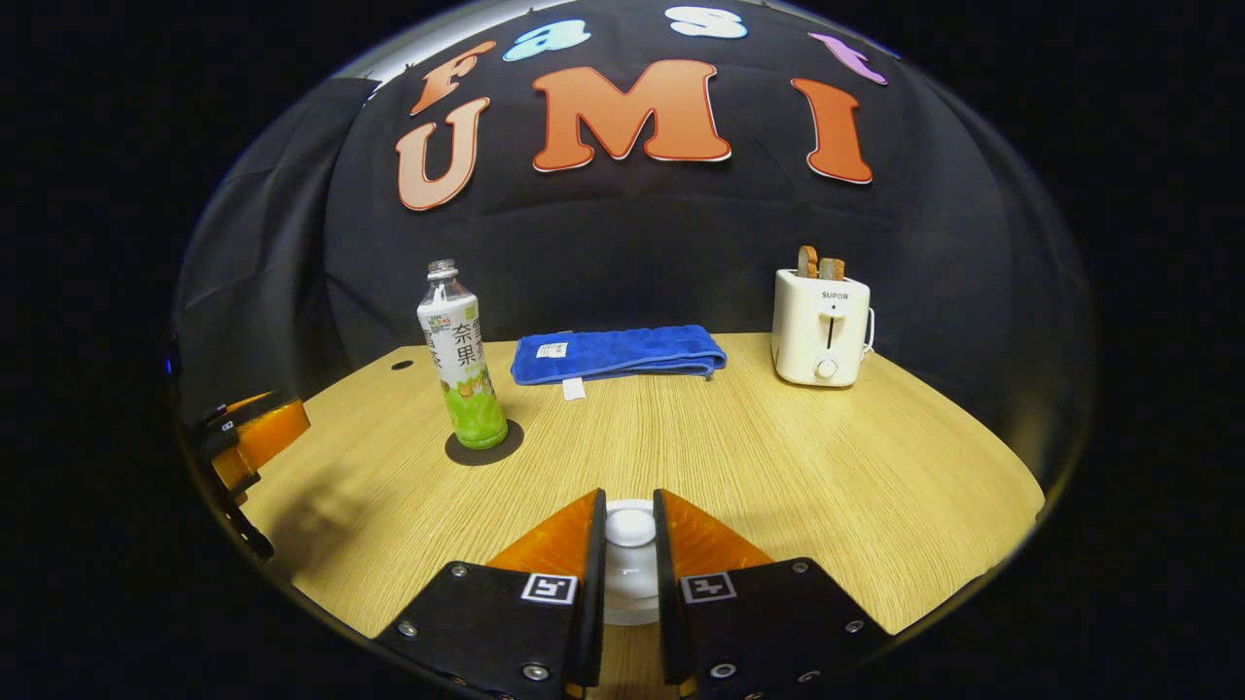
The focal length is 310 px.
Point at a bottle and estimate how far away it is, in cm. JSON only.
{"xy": [447, 312], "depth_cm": 25.0}
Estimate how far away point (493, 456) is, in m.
0.31
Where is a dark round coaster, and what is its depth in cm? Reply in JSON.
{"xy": [473, 458], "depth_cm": 30.3}
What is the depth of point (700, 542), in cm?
9.4
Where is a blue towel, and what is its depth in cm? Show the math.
Pixel: (676, 348)
Edge pixels: (514, 359), (721, 349)
Apparent span = √((721 − 514)² + (359 − 349)²) = 207 px
Actual span ≈ 39.0 cm
Distance = focal length × actual span / apparent span = 310 × 39.0 / 207 = 58.4 cm
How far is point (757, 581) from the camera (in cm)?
6.1
